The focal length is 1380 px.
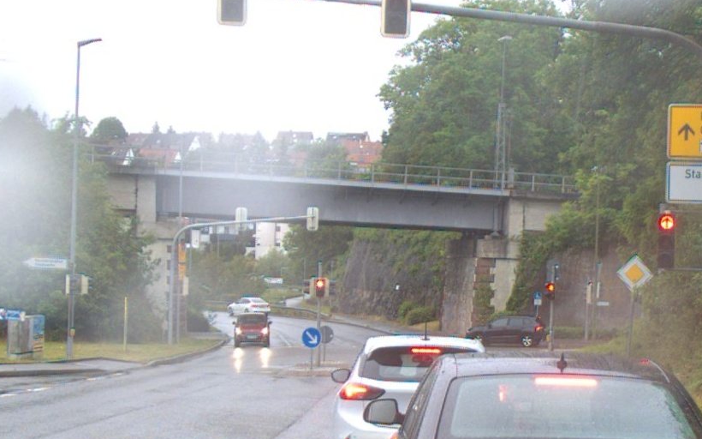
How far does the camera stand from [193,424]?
21.6 metres

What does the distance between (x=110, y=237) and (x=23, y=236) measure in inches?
155

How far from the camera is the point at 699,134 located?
21.0 m

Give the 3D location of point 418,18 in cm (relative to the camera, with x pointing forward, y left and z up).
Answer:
(2107, -102, 288)

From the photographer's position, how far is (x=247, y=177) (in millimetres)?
77995

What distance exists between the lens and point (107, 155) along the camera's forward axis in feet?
252

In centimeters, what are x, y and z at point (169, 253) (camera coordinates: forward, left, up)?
(7763, 999, -182)

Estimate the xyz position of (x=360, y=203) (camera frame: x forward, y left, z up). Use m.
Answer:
(80.41, -0.61, 0.86)

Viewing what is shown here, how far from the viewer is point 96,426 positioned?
821 inches

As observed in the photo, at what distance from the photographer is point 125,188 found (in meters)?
77.1

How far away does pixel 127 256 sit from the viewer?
6762 cm

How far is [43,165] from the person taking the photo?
2618 inches

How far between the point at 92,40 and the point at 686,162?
29024mm

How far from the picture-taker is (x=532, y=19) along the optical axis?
69.8 ft

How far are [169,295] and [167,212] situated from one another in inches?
176
